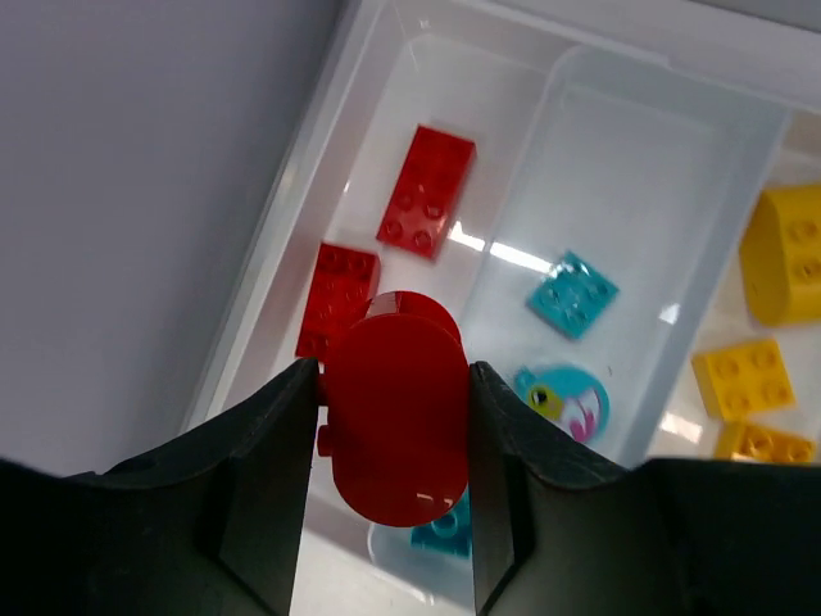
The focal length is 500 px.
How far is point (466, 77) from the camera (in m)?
0.27
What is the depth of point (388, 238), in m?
0.26
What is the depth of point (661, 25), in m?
0.25
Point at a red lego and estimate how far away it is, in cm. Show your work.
Pixel: (420, 211)
Edges: (406, 249), (448, 134)
Size in pixels = sqrt((448 - 406)**2 + (249 - 134)**2) = 122 px
Real size ~ 6.1 cm
Depth = focal length * real size / size in pixels = 500 * 6.1 / 122 = 25.0 cm
